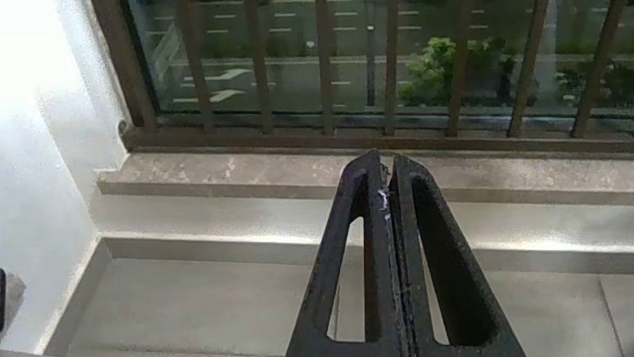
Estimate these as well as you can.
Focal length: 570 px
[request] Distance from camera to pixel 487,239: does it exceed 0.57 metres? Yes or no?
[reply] yes
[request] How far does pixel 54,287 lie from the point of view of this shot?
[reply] I'd estimate 1.200 metres.
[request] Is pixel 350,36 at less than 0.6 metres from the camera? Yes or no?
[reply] no
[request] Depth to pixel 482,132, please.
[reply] 1.163 metres.
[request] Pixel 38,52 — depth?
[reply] 1.039 metres.
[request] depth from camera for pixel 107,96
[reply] Roughly 1.171 metres.
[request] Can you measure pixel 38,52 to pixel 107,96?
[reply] roughly 0.164 metres
